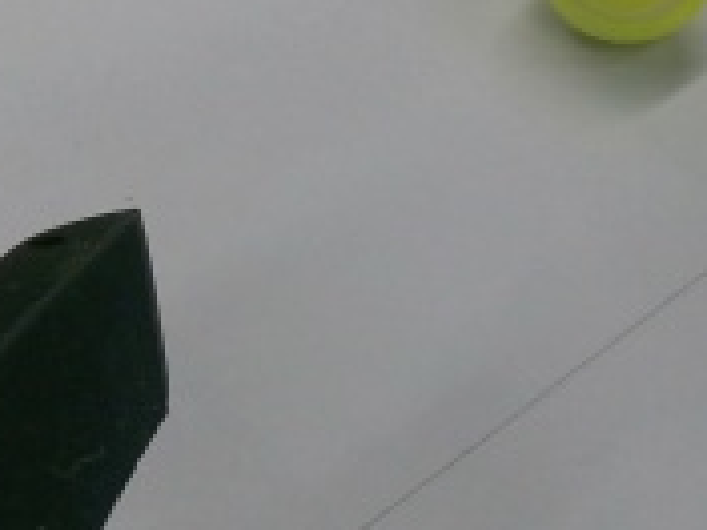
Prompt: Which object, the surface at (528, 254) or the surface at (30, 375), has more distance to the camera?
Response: surface at (528, 254)

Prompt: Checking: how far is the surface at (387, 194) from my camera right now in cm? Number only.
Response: 27.3

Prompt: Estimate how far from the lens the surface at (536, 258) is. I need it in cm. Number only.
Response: 25.7

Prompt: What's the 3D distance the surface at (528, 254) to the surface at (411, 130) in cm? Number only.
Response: 6.2

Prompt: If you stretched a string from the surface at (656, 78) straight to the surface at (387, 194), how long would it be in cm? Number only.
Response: 11.3

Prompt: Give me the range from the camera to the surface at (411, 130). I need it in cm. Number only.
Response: 29.1

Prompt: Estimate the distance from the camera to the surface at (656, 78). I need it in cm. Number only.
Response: 30.7

